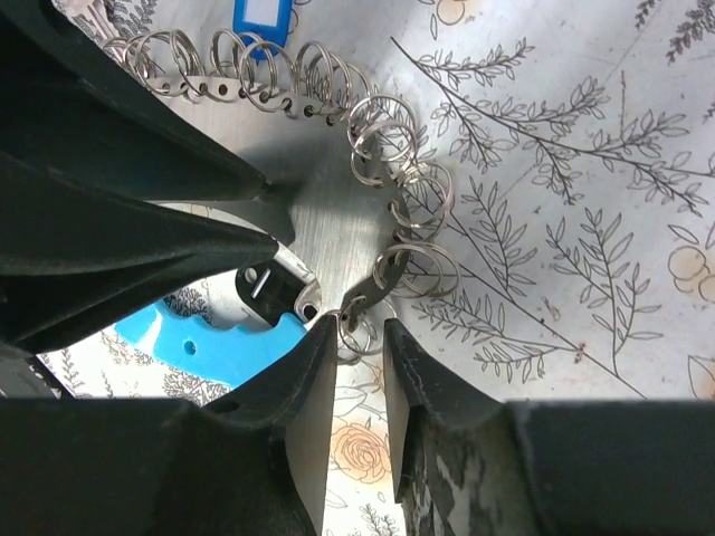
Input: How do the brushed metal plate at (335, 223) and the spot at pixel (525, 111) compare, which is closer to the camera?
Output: the spot at pixel (525, 111)
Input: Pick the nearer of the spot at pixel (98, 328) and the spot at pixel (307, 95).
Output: the spot at pixel (98, 328)
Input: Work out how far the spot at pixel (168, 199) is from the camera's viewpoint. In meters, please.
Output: 0.149 metres
